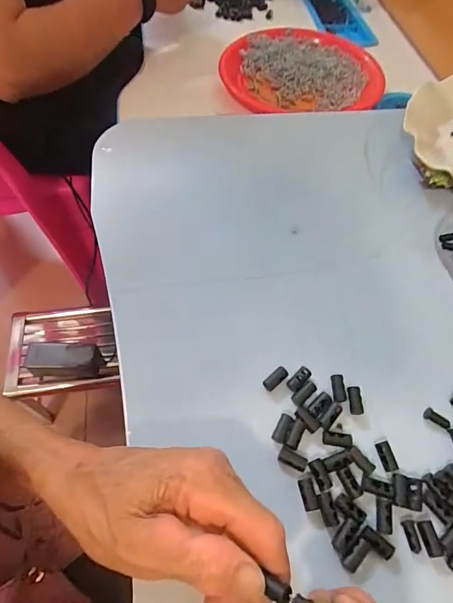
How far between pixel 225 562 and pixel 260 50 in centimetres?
63.3

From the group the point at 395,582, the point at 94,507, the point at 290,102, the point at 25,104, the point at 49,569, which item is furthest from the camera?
the point at 25,104

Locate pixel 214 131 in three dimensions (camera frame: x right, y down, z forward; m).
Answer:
(-0.012, -0.167, 0.381)

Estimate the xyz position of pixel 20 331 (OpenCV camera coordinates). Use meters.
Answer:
(-0.456, 0.066, 0.861)

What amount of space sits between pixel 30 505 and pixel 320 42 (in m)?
0.688

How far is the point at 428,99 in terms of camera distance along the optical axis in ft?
1.310

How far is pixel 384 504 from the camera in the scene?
23.4 cm

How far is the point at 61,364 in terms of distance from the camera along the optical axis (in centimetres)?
75.3

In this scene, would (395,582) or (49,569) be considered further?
(49,569)

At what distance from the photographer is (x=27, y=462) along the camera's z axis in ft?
0.699

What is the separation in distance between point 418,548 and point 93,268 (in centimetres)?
76.0

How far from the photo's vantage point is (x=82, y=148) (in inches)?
26.94

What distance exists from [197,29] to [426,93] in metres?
0.414

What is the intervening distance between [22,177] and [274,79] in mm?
467

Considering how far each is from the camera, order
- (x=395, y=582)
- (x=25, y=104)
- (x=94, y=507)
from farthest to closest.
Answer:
(x=25, y=104), (x=395, y=582), (x=94, y=507)

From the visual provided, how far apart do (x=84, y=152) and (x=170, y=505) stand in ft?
2.190

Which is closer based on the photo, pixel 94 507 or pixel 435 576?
pixel 94 507

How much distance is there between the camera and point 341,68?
1.814 feet

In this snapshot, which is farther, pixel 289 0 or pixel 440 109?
pixel 289 0

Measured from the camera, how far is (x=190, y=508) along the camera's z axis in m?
0.183

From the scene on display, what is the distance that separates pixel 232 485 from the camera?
189 millimetres

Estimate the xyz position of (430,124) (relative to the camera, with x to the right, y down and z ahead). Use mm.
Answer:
(208, -180, 396)

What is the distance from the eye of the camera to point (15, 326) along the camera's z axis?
865mm
